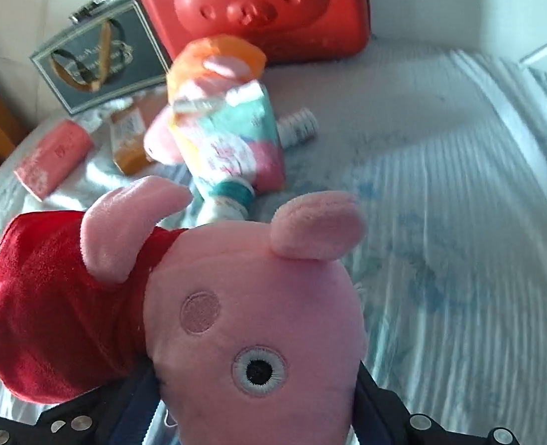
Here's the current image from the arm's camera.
What depth does the camera see the spot at pixel (91, 89) at (meters)? No need to be exact. Answer: 0.46m.
Determine the distance from the spot at pixel (50, 247) to the spot at pixel (91, 89). (in meters) No need to be exact. Answer: 0.50m.
Let me check the distance from the spot at pixel (220, 418) to the spot at pixel (184, 331). (in meters) No need to be exact. Answer: 0.03m.
Need the farther of the spot at pixel (380, 65) and the spot at pixel (220, 418) from the camera. Answer: The spot at pixel (380, 65).
How far off is the spot at pixel (333, 355) from whoever took this picture (meters)? No need to be exact. Answer: 0.09m.
